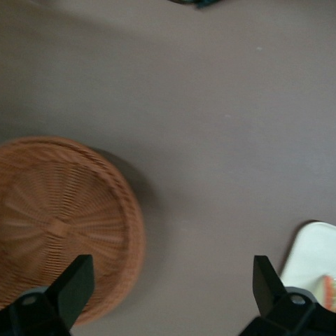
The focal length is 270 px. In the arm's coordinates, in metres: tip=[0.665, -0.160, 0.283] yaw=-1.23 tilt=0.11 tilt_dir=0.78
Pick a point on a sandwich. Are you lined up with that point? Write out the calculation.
Sandwich: at (334, 290)
Where the gripper would land: (195, 192)
Offset right in the picture: about 0.218 m
Offset up in the picture: about -0.156 m
Picture right, in the arm's axes = (cos(yaw), sin(yaw)) = (cos(-1.23), sin(-1.23)) = (0.334, -0.942)
Picture up, in the arm's axes = (-sin(yaw), cos(yaw)) = (0.942, 0.334)
Move = offset right * picture right + offset up * picture up = 0.218 * (0.334, -0.942) + (-0.156) * (0.942, 0.334) = (-0.074, -0.257) m
New position = tip + move = (0.665, -0.160) + (-0.074, -0.257) = (0.591, -0.417) m
Length of the move = sqrt((-0.074)^2 + (-0.257)^2) = 0.267 m
Lined up (within 0.02 m)? 0.267 >= 0.02, so no
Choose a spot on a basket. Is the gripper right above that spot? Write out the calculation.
Basket: at (47, 223)
Where the gripper would land: (195, 192)
Offset right in the picture: about -0.243 m
Offset up in the picture: about -0.047 m
Picture right, in the arm's axes = (cos(yaw), sin(yaw)) = (cos(-1.23), sin(-1.23)) = (0.334, -0.942)
Picture up, in the arm's axes = (-sin(yaw), cos(yaw)) = (0.942, 0.334)
Move = offset right * picture right + offset up * picture up = -0.243 * (0.334, -0.942) + (-0.047) * (0.942, 0.334) = (-0.125, 0.213) m
New position = tip + move = (0.665, -0.160) + (-0.125, 0.213) = (0.540, 0.053) m
Length of the move = sqrt((-0.125)^2 + 0.213^2) = 0.247 m
Lined up (within 0.02 m)? 0.247 >= 0.02, so no
